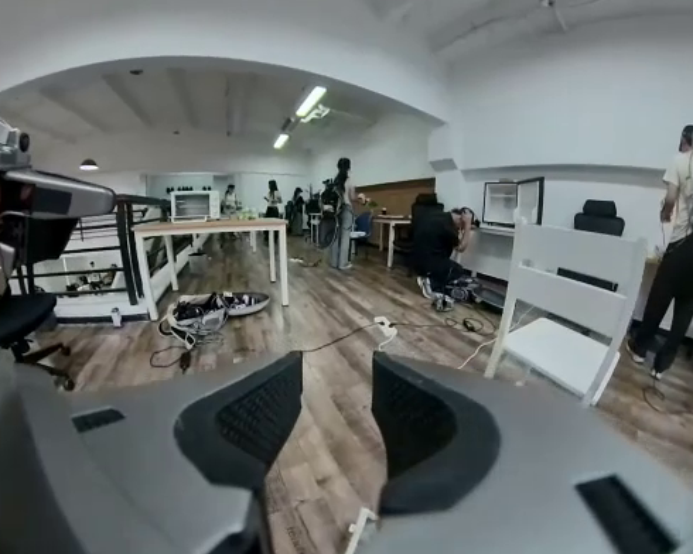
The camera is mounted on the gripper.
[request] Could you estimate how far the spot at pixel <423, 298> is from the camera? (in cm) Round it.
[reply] 208 cm
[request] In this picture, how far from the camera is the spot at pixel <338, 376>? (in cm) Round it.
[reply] 108 cm
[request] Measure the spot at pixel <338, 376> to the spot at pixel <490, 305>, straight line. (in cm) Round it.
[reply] 164 cm
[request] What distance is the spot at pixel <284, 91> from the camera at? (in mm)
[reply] 3030 mm
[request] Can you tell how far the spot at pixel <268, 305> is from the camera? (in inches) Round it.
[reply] 71 in
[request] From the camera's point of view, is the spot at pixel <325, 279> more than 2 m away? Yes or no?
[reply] yes
